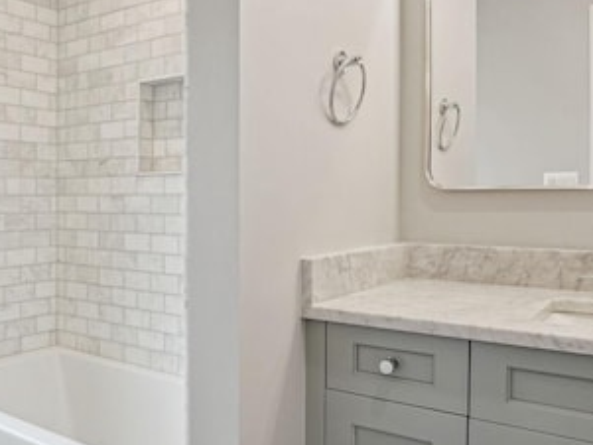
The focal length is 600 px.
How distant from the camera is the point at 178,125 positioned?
8.48 ft

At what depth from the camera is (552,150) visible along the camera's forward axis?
1839 millimetres

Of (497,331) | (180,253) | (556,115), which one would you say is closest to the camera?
(497,331)

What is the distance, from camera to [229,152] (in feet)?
4.19

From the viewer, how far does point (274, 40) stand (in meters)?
1.36

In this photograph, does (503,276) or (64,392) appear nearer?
(503,276)

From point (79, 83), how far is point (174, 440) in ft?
5.56

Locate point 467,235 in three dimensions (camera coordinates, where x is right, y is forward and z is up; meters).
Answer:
(0.53, 1.98, -0.04)

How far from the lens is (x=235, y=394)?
4.26 ft

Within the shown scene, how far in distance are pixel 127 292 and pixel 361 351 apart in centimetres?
150

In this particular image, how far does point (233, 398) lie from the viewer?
1302mm

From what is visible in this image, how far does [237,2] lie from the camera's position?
125 cm

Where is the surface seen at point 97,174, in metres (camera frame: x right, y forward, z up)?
(-0.94, 2.74, 0.23)

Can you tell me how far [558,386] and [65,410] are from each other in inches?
89.8

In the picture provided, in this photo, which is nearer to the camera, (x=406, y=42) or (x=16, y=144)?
(x=406, y=42)

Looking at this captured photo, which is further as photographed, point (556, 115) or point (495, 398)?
point (556, 115)

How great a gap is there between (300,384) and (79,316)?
1.70m

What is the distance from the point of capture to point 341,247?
1709 mm

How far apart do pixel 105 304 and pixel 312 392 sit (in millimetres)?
1527

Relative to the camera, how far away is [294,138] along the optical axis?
4.76 feet

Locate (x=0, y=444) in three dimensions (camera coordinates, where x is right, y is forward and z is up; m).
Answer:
(-0.96, 1.86, -0.72)

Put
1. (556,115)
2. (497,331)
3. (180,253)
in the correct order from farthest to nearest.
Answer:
1. (180,253)
2. (556,115)
3. (497,331)

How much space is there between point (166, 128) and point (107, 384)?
119 centimetres
